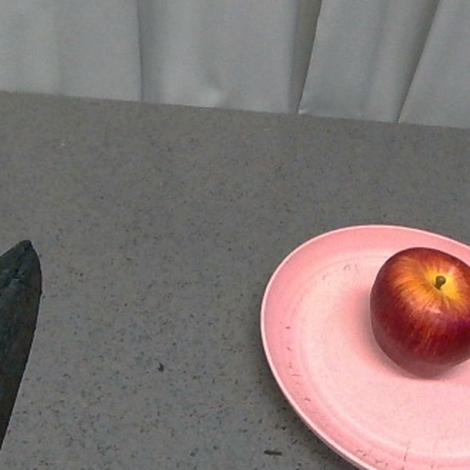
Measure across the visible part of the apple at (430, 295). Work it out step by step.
True size ≈ 8.5 cm
Edge pixels: (430, 249), (430, 375)
Size in pixels = 375 − 249 = 126 px
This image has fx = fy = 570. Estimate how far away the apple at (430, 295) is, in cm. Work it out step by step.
Distance from the camera = focal length × true size / size in pixels = 570 × 8.5 / 126 = 38.5 cm
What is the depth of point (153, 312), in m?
0.450
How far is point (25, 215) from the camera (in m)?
0.547
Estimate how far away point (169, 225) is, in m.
0.542
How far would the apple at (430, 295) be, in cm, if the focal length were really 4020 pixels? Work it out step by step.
Distance from the camera = focal length × true size / size in pixels = 4020 × 8.5 / 126 = 271.2 cm
